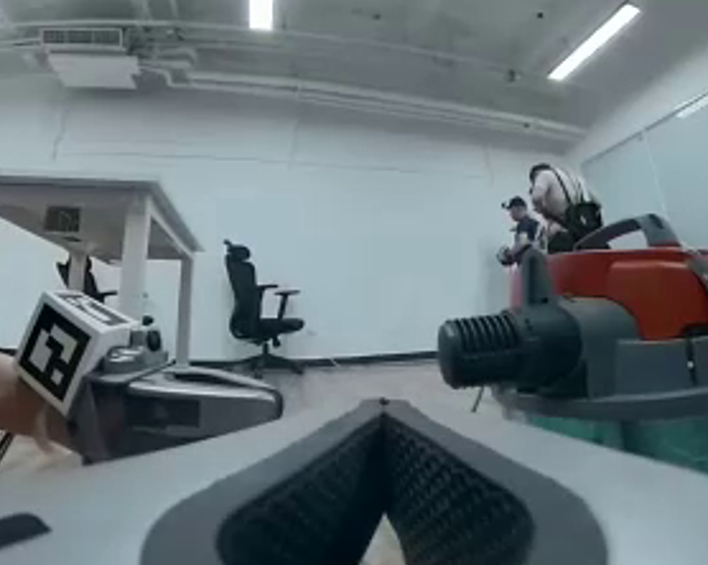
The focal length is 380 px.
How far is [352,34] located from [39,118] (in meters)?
3.994

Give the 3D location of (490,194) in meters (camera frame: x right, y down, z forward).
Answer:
(1.755, -1.112, 4.662)

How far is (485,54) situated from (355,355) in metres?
4.294

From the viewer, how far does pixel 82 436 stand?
25.2 cm

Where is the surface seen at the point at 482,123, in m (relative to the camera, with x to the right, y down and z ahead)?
(1.657, -2.038, 4.507)

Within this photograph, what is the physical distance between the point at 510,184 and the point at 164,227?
181.20 inches

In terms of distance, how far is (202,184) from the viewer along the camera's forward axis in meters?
3.969

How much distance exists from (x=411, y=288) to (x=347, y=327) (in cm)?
83.6

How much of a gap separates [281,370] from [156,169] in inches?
99.92

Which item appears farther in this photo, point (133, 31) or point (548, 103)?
point (548, 103)

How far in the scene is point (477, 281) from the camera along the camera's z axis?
4.467 metres

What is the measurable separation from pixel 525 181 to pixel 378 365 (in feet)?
10.298

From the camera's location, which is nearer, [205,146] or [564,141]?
[205,146]

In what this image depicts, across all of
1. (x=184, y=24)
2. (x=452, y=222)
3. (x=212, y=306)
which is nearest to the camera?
(x=184, y=24)

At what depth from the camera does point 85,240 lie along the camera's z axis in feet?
4.211

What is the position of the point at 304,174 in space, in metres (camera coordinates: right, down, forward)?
(-0.573, -1.212, 4.212)

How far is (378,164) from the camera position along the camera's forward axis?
441.1cm

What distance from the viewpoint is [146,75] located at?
386.5 centimetres

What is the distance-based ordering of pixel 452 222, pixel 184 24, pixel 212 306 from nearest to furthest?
pixel 184 24 → pixel 212 306 → pixel 452 222

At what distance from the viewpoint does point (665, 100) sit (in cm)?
329.6

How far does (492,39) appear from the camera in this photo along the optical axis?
418.1 cm

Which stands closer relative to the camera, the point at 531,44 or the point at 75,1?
the point at 75,1

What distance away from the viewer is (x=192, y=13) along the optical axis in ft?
11.806
